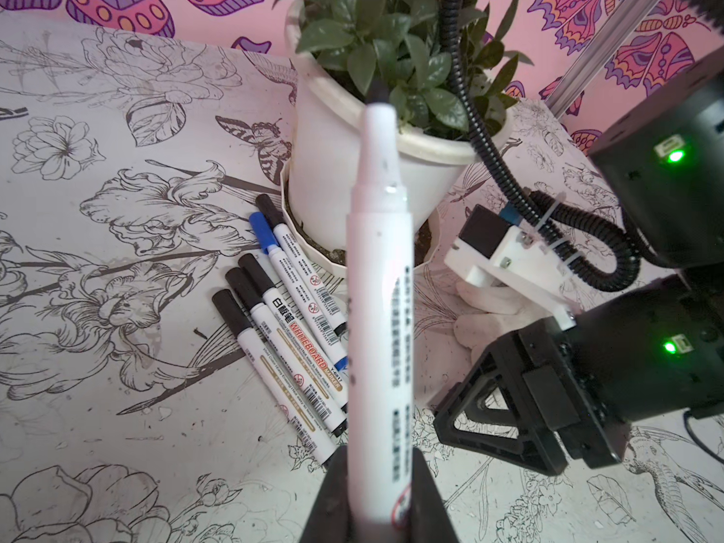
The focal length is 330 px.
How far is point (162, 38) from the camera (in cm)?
36.0
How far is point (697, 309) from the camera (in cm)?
14.3
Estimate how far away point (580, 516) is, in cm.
26.4
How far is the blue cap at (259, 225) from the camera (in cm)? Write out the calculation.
Actual size: about 3.2 cm
Edge pixels: (253, 213), (270, 246)
Size in pixels = sqrt((270 - 253)^2 + (246 - 213)^2) = 37 px
Depth = focal length * actual size / size in pixels = 330 * 3.2 / 37 = 28.5 cm
